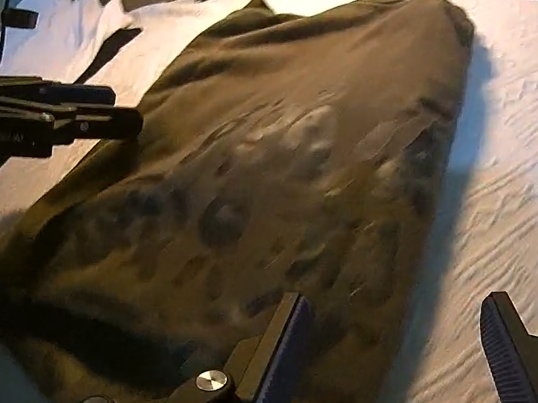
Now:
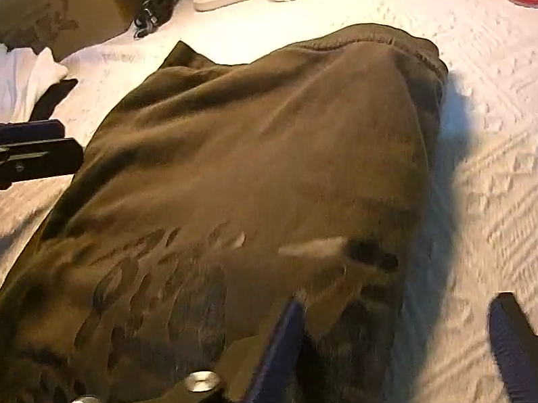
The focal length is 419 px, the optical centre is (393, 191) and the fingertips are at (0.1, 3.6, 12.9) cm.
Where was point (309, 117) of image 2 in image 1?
[373, 50]
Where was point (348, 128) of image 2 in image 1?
[405, 59]
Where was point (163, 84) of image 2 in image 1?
[245, 20]
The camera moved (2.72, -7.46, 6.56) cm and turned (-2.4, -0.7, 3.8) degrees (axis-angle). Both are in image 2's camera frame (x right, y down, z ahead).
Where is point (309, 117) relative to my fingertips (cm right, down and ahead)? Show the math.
Match in image 1: (373, 50)
Lens distortion: too large to triangulate
Depth ≈ 19.3 cm
Right of the camera ≈ -4.0 cm
Down from the camera ≈ -3.5 cm
From the fingertips = (right, down, depth) − fingertips = (-4.0, -3.5, 19.3) − (0.1, 3.6, 12.9) = (-4.1, -7.1, 6.4) cm
Would closing now pinch that exact spot? no
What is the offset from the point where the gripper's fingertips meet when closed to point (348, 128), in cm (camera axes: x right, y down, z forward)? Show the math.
Match in image 1: (405, 59)
Lens distortion: too large to triangulate
Depth ≈ 17.7 cm
Right of the camera = (x − centre x) × depth / focal length = (348 − 393) × 17.7 / 419 = -1.9 cm
Down from the camera = (y − centre y) × depth / focal length = (128 − 191) × 17.7 / 419 = -2.7 cm
From the fingertips = (right, down, depth) − fingertips = (-1.9, -2.7, 17.7) − (0.1, 3.6, 12.9) = (-2.0, -6.3, 4.8) cm
Would closing now pinch that exact spot? no
